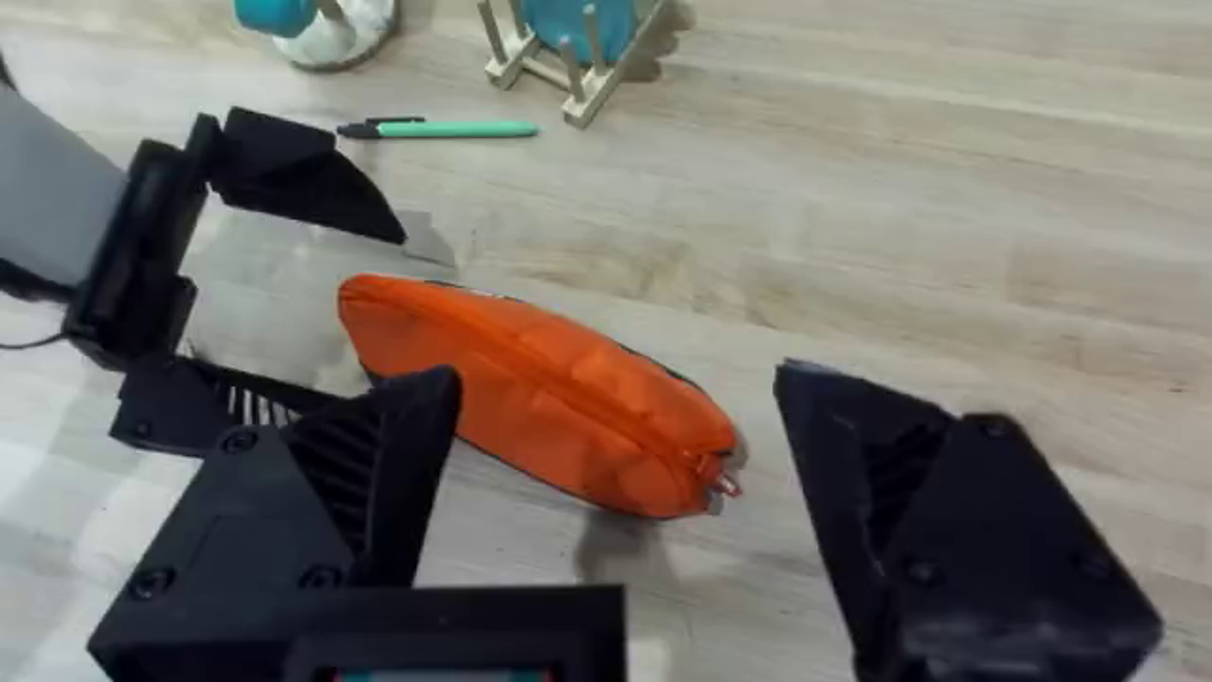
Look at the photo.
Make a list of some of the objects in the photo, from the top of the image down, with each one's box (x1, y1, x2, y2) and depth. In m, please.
- white round stand: [275, 0, 400, 72]; 0.523 m
- green pen: [337, 117, 538, 140]; 0.494 m
- orange pencil case: [339, 275, 739, 517]; 0.339 m

